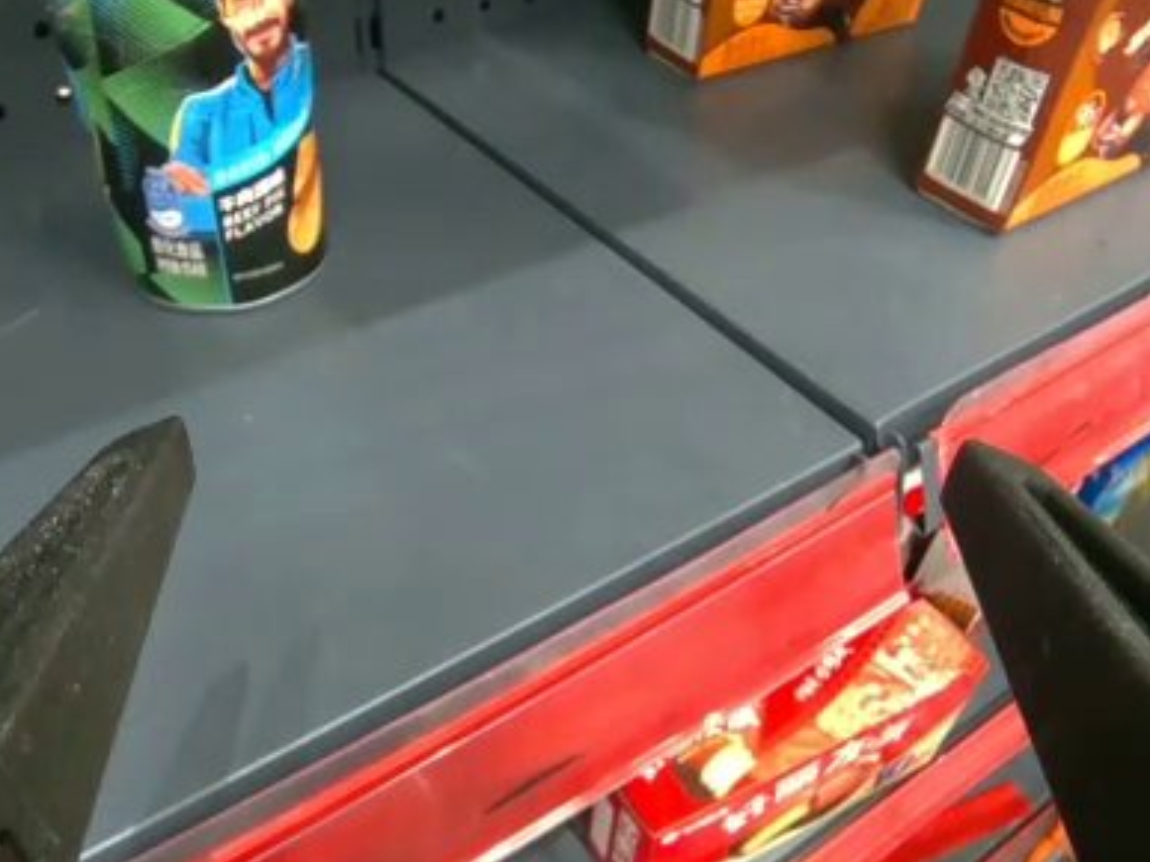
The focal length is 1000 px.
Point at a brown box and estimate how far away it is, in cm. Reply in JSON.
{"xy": [732, 16], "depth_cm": 40.4}
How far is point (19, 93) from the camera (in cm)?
36.6
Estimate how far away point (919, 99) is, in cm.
40.9
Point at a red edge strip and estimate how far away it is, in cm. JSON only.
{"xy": [851, 851], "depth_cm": 63.4}
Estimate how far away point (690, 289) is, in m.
0.32
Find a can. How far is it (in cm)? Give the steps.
Position in the image: (203, 54)
Endpoints: (100, 144), (313, 128)
Span in the image = √((313 - 100)² + (144 - 128)²) = 214 px
Actual span ≈ 5.8 cm
Depth = focal length · actual span / span in the image = 1000 · 5.8 / 214 = 27.1 cm
